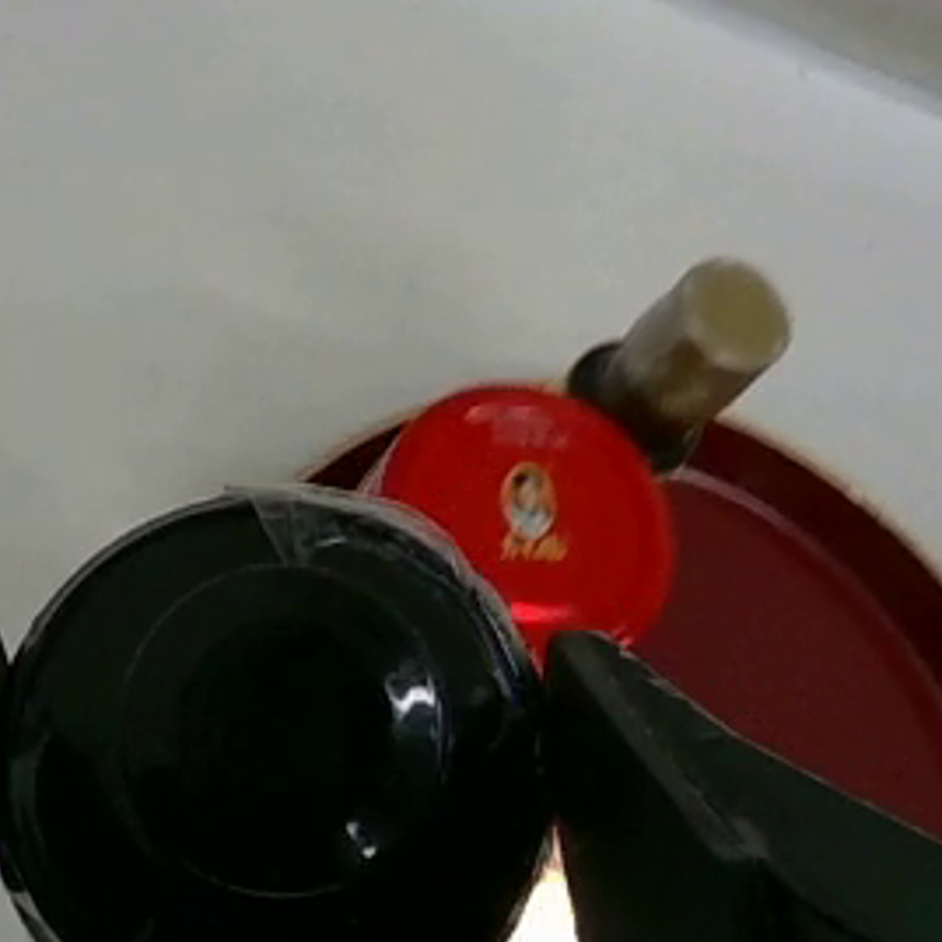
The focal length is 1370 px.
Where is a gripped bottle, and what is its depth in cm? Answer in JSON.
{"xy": [274, 789], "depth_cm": 12.4}
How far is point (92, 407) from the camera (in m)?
0.42
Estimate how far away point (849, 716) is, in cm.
44.8
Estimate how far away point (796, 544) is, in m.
0.47
